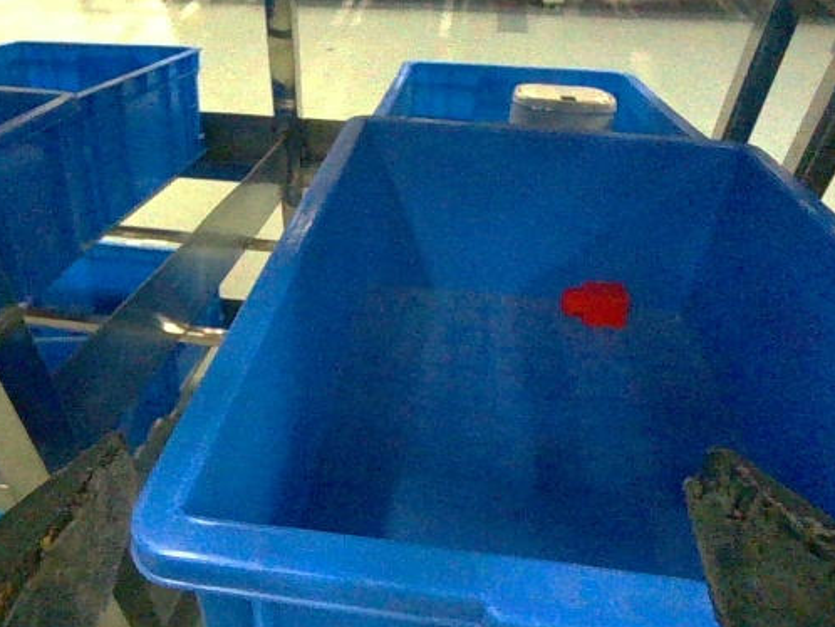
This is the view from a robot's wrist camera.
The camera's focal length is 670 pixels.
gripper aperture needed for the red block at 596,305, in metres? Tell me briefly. The span of the red block at 596,305 from edge to edge is 0.043 m.
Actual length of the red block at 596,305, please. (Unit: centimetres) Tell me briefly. A ruler laid along the red block at 596,305 would read about 6.2 cm.
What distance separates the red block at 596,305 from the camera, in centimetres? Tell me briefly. In this image, the depth of the red block at 596,305 is roughly 63.3 cm.
